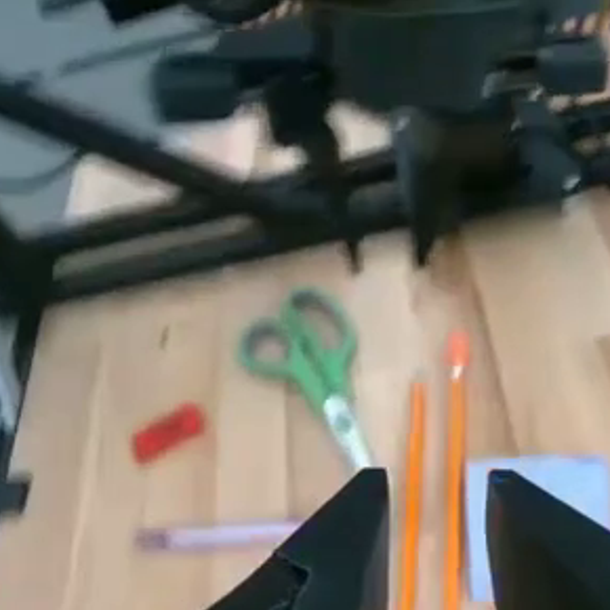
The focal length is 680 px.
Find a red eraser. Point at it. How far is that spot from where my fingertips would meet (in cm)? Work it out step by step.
Where the fingertips would meet: at (445, 497), depth ≈ 10.9 cm
Red eraser: at (177, 425), depth ≈ 45.2 cm
Ahead = object depth - fingertip depth = 45.2 - 10.9 = 34.3 cm
Right of the fingertips ≈ -14.5 cm
Down from the fingertips ≈ 1.1 cm
Straight-line distance = √(ahead² + right² + down²) = √(34.3² + (-14.5)² + 1.1²) = 37.3 cm
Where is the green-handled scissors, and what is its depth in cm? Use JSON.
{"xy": [312, 364], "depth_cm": 46.0}
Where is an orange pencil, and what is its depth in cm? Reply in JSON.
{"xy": [419, 388], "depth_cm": 43.6}
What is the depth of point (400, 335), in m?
0.464
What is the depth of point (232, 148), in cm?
61.6
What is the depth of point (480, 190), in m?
0.499
